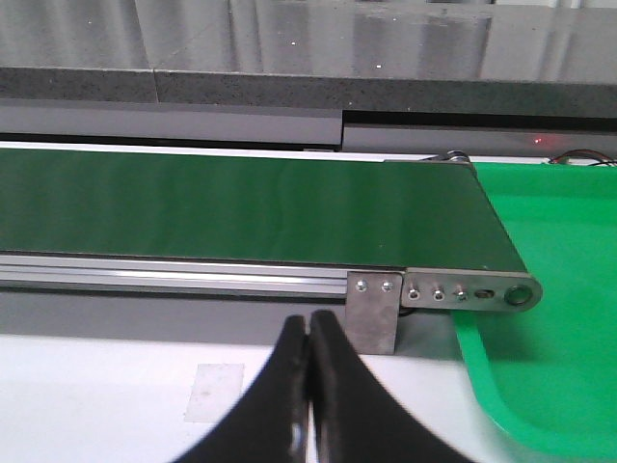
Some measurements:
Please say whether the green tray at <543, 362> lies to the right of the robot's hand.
yes

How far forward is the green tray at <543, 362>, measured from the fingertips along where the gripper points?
0.165 m

